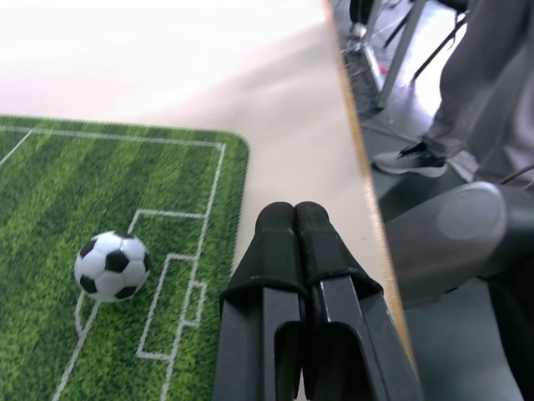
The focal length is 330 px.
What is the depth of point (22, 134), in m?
0.183
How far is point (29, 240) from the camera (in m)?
0.134
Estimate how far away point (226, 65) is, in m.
0.248
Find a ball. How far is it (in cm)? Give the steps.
Pixel: (112, 266)
Edges: (75, 266), (149, 266)
Size in pixels = 149 - 75 = 74 px
Physical size ≈ 2.5 cm
Depth = focal length × physical size / size in pixels = 330 × 2.5 / 74 = 11.1 cm
